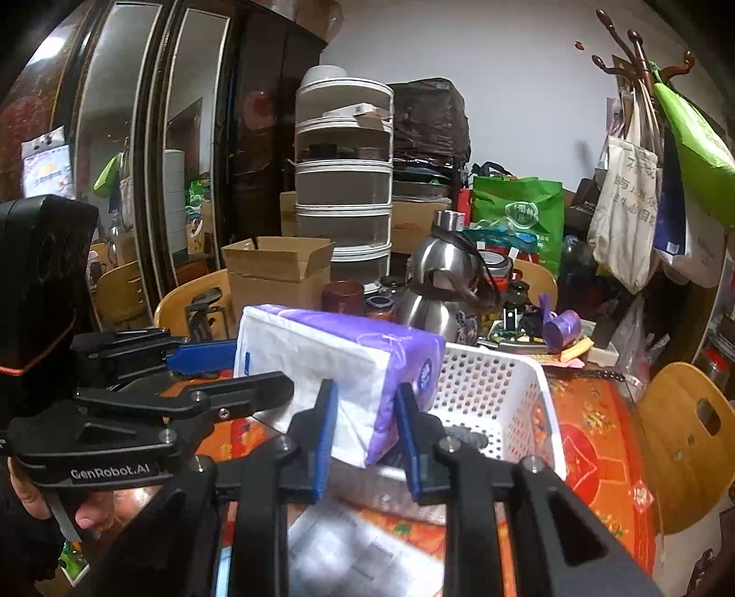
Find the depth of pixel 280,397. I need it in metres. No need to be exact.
0.13
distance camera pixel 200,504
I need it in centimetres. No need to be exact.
5
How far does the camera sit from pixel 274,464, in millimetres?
68
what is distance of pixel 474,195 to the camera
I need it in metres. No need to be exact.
1.01
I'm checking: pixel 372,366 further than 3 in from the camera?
yes
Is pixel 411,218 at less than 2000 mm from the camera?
yes
